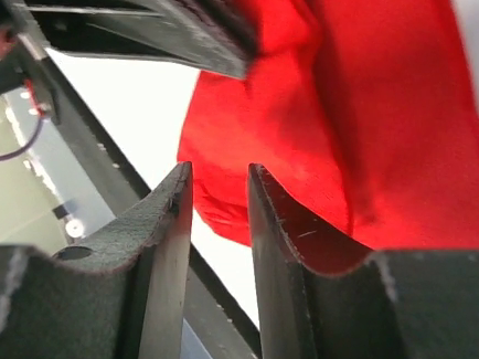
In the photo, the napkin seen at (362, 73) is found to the right of the gripper.
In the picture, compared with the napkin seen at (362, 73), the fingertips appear lower.
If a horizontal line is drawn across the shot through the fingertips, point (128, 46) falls above it.
